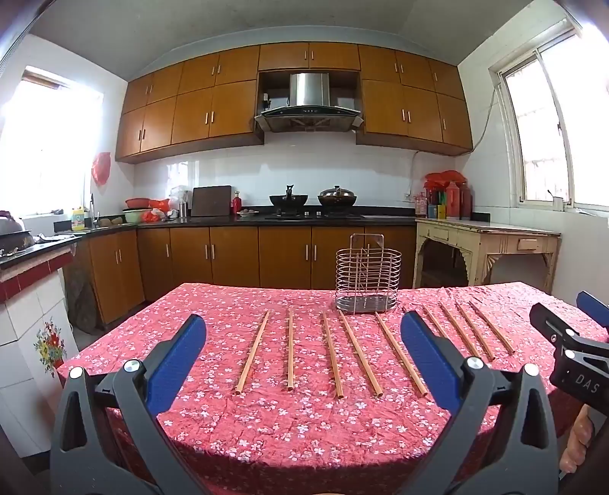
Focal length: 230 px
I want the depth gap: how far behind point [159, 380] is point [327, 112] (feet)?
Around 5.0 ft.
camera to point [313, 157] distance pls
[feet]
Around 6.8 ft.
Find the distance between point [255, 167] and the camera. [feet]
Around 6.9 ft.
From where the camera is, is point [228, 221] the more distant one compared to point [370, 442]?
Yes.
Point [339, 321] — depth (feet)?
Around 1.5 ft.
